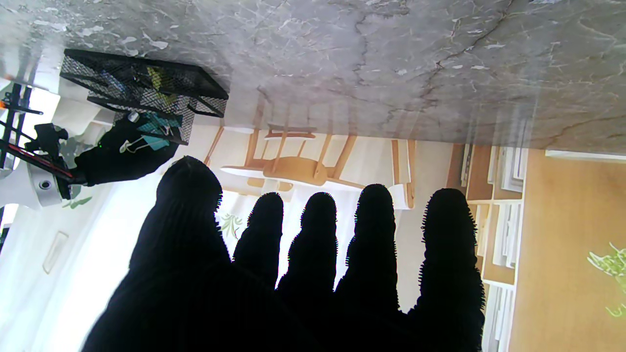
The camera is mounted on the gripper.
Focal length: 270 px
Prompt: Looking at this photo, what's the depth of the surface at [357, 66], in cm? A rough figure will do. Tell me briefly.
Response: Approximately 27 cm.

Prompt: Looking at this photo, what's the depth of the surface at [585, 239], in cm? A rough figure will do. Tell me briefly.
Response: Approximately 37 cm.

Prompt: Looking at this photo, what's the depth of the surface at [155, 108], in cm? A rough figure will do. Tell me briefly.
Response: Approximately 42 cm.

Prompt: Looking at this photo, what's the depth of the surface at [466, 142], in cm? A rough figure will do. Tell me briefly.
Response: Approximately 46 cm.

Prompt: Looking at this photo, what's the depth of the surface at [382, 99], in cm? A rough figure will do. Tell me briefly.
Response: Approximately 34 cm.

Prompt: Looking at this photo, what's the depth of the surface at [559, 81], in cm? A rough figure will do. Tell me briefly.
Response: Approximately 23 cm.

